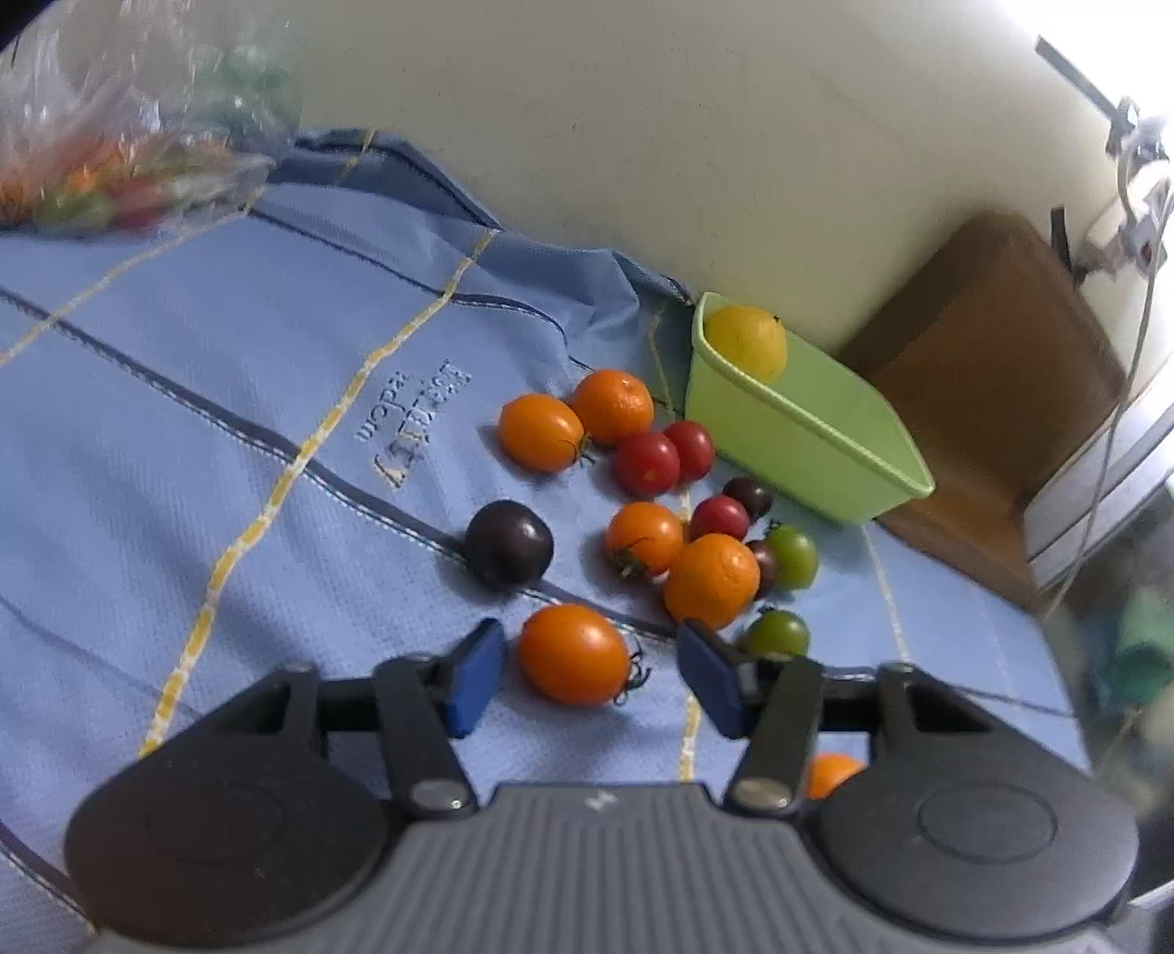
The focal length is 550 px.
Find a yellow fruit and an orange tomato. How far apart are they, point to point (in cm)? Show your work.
Yellow fruit: at (748, 336), depth ≈ 34.4 cm
Orange tomato: at (540, 432), depth ≈ 21.0 cm
Gap across the image ≈ 14.8 cm
Depth gap = 34.4 - 21.0 = 13.4 cm
Total distance = √(gap across the image² + depth gap²) = √(14.8² + 13.4²) = 20.0 cm
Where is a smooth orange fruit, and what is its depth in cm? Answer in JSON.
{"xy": [711, 584], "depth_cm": 18.9}
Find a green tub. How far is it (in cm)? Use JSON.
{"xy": [821, 435], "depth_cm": 26.5}
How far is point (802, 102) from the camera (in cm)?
27.6
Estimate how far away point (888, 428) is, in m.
0.366
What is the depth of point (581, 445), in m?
0.218
